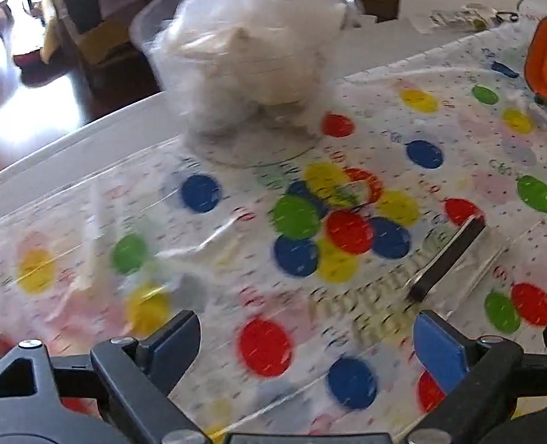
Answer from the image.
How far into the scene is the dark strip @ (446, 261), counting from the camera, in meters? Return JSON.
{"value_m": 0.341}
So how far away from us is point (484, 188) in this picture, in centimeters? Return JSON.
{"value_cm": 41.5}
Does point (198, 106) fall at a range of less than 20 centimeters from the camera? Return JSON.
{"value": false}
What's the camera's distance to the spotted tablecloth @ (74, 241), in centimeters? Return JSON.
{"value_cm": 39.9}
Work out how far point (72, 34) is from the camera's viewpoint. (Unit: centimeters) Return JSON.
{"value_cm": 154.4}
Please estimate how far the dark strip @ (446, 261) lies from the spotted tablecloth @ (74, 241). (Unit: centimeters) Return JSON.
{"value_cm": 35.9}
